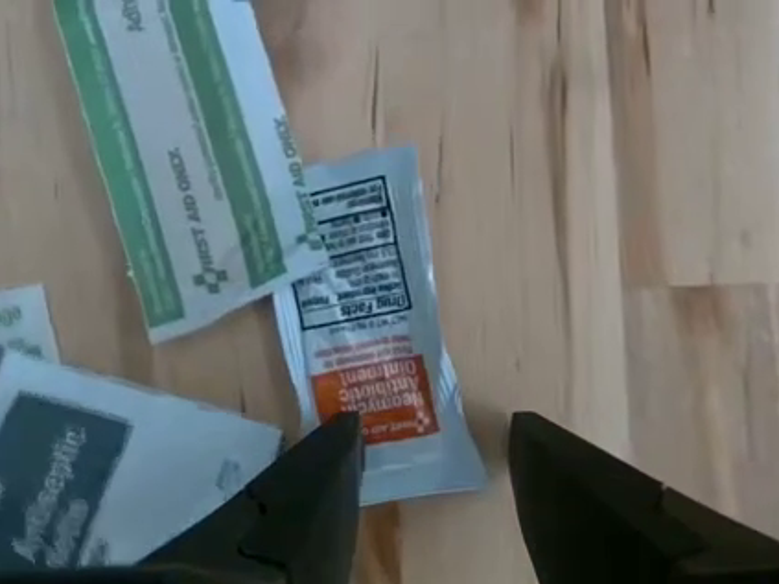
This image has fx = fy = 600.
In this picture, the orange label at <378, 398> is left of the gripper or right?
Left
